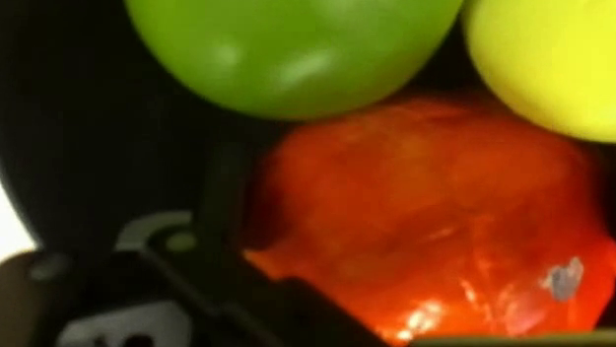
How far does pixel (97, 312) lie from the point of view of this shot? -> 104 millimeters.
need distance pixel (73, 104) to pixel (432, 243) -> 82 millimeters.
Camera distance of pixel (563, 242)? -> 141 millimeters.
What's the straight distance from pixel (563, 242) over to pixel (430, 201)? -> 29 millimeters.
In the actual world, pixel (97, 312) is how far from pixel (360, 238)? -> 51 millimeters.
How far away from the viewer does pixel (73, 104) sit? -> 156 millimeters.
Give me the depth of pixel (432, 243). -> 133 millimeters.
